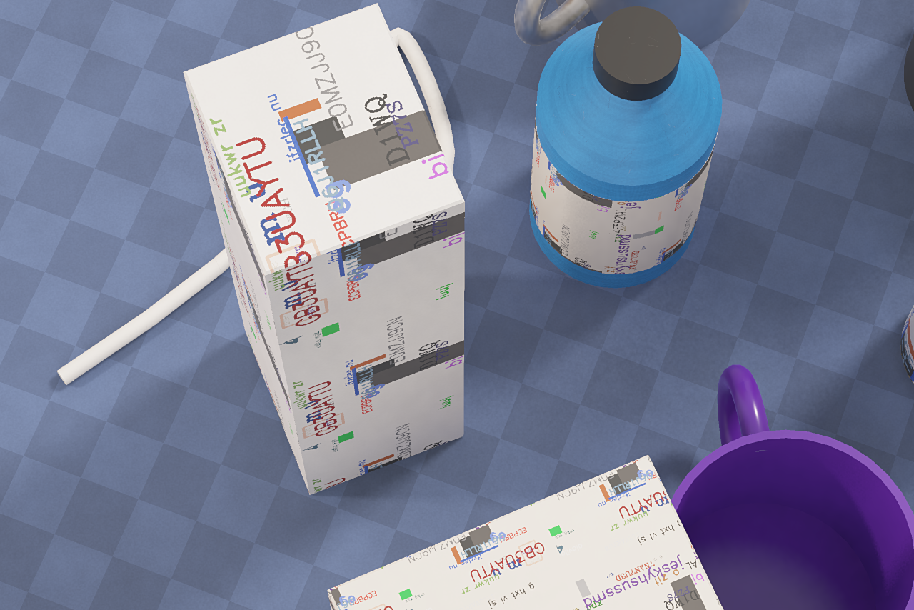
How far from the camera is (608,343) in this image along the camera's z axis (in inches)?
36.75

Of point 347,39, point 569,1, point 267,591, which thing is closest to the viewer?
point 347,39

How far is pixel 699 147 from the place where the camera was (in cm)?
85.1

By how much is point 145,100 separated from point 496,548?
0.32 meters

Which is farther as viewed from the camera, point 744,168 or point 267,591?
point 744,168

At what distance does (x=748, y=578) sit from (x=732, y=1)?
23.3 cm

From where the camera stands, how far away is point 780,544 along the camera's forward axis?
0.90 metres

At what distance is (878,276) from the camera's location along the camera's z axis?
37.14 inches

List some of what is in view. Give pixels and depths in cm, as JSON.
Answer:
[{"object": "bottle", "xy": [622, 148], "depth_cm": 84.1}, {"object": "mug", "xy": [794, 516], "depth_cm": 90.4}]

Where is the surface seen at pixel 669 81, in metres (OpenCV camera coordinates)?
(0.073, -0.077, 0.824)

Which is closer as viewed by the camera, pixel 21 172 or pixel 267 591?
pixel 267 591

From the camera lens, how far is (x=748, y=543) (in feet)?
2.95

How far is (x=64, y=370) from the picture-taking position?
923 mm

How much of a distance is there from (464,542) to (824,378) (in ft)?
0.81

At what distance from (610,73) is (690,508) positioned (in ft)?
0.54

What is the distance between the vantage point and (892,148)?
0.96m

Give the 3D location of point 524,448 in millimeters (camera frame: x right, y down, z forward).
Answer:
(26, 55, 918)

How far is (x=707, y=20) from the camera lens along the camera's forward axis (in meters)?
0.96
